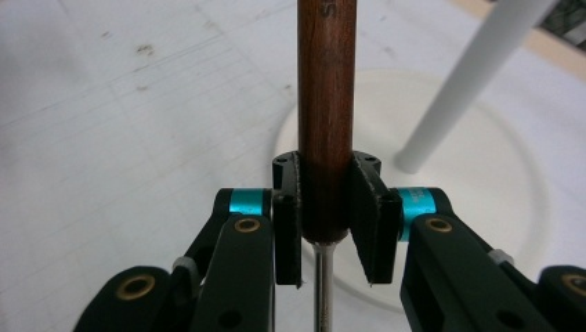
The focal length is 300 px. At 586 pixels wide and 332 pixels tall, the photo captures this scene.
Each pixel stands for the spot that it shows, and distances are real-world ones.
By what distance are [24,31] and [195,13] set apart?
0.596 ft

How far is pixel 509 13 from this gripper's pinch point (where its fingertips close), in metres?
0.11

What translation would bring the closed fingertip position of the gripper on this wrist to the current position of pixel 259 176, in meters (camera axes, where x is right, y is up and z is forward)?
(-0.035, 0.001, 0.123)

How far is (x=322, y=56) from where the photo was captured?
0.08m

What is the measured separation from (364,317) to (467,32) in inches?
12.68

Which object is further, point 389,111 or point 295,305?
point 389,111

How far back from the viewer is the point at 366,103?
26.0 centimetres

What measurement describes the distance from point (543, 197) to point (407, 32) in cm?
21.4

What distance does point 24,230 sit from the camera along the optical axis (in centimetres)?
21.0

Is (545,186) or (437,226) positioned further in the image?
(545,186)

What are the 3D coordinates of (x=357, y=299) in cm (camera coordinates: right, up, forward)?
(4.1, -8.4, 19.0)

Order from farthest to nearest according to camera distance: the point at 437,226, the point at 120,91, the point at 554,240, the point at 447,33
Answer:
the point at 447,33 → the point at 120,91 → the point at 554,240 → the point at 437,226

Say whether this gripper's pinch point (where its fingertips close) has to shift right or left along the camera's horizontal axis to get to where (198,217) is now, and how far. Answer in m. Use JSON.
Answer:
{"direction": "left", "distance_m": 0.077}

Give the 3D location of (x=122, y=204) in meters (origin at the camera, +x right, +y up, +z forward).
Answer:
(-0.126, -0.028, 0.221)

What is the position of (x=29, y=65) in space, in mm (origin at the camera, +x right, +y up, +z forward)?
(-260, 100, 295)

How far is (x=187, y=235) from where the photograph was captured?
0.21 meters

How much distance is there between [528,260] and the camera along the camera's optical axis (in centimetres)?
19.1

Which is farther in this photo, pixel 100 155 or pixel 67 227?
pixel 100 155

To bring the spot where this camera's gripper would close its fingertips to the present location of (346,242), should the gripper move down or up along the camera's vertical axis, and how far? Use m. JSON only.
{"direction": "down", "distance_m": 0.042}

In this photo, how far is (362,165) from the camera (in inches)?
3.60

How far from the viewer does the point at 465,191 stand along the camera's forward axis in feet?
0.71

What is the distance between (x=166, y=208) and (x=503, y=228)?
0.24m

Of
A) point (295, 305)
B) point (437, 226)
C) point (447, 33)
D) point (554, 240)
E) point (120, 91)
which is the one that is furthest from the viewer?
point (447, 33)

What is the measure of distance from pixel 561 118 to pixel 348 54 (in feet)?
0.96

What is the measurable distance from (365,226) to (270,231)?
3.2cm

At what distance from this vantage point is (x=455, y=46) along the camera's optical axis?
32.0 centimetres

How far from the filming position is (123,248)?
204mm
